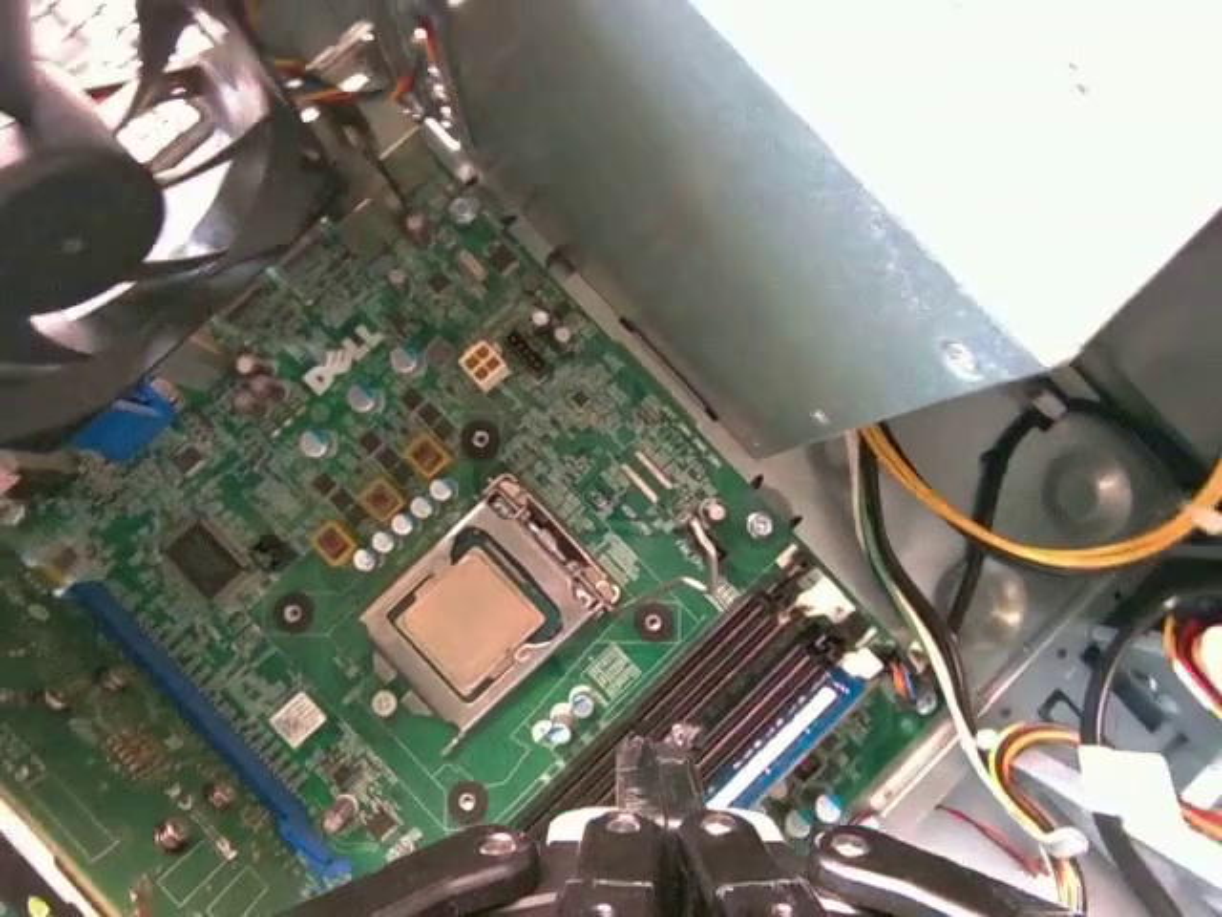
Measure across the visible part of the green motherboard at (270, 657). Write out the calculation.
Real size ~ 18.0 cm
Endpoints: (59, 856), (611, 339)
Size in pixels = sqrt((611 - 59)**2 + (856 - 339)**2) = 756 px
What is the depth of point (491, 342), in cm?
22.9
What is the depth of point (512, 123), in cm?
18.5
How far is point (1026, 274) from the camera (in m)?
0.09
